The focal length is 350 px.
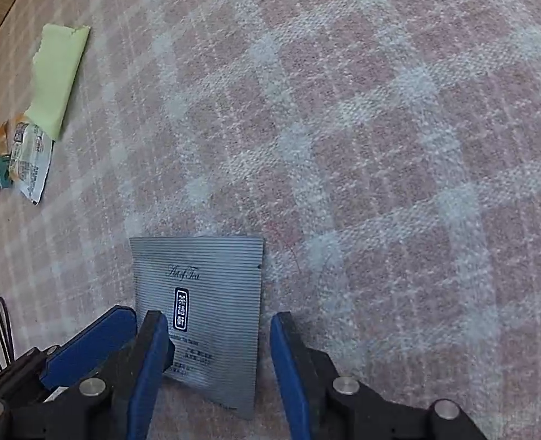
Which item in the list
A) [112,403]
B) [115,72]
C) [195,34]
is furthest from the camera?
[115,72]

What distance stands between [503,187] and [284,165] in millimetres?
77

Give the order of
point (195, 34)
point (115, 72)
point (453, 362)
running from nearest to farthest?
point (453, 362) < point (195, 34) < point (115, 72)

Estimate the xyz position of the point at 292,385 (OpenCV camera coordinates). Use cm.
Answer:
(0.7, 4.4, 8.5)

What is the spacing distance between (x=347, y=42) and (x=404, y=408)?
0.115 meters

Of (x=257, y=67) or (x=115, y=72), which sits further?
(x=115, y=72)

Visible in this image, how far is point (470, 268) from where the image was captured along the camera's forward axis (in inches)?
3.75

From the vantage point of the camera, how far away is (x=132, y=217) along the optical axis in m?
0.163

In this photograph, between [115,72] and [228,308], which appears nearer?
[228,308]

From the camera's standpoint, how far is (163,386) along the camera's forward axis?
159 millimetres

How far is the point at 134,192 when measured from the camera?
6.39 inches

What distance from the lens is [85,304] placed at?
0.189 m

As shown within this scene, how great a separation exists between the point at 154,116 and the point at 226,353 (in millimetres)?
112

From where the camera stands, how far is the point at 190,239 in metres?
0.145

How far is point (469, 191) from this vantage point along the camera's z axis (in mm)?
95

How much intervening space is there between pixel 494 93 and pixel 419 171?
0.038 meters

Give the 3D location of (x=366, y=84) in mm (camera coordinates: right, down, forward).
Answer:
(34, -45, 108)

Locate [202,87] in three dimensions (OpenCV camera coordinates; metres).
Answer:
(-0.027, -0.057, 0.139)

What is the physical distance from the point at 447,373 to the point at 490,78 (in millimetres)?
95

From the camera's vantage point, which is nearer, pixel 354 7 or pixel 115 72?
pixel 354 7

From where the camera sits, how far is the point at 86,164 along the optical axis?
7.16 inches

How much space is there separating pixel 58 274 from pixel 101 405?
0.571ft

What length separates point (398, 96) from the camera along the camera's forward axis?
0.104m
